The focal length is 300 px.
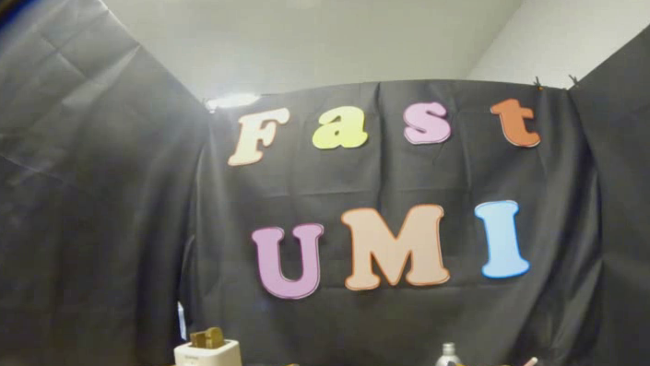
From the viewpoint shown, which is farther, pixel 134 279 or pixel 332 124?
pixel 332 124

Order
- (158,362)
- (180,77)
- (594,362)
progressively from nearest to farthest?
1. (594,362)
2. (158,362)
3. (180,77)

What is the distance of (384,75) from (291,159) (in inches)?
31.03

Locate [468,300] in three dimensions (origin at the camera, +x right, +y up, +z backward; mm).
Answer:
(463, -423, -826)

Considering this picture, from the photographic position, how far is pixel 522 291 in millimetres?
742

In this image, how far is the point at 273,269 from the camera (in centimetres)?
113.2

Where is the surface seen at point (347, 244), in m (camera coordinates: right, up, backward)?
(0.078, -0.254, -1.069)

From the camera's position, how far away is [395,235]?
1.022 m

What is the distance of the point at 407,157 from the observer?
1162 mm

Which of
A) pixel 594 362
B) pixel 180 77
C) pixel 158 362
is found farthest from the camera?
pixel 180 77

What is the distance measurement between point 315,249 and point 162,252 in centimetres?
71.0

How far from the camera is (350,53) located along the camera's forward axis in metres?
1.516

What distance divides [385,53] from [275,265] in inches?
52.19

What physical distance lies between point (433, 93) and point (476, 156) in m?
0.427

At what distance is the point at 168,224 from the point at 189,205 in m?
0.202

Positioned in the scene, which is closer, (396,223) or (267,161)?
(396,223)

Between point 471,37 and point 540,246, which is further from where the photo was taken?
point 471,37

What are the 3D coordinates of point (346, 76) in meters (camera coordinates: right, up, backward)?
(0.093, 0.717, -1.672)

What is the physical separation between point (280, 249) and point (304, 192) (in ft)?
0.931

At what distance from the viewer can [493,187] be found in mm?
981

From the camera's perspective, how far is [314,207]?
47.15 inches

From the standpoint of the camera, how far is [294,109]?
1570 mm

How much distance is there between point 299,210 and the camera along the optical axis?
121.9 centimetres
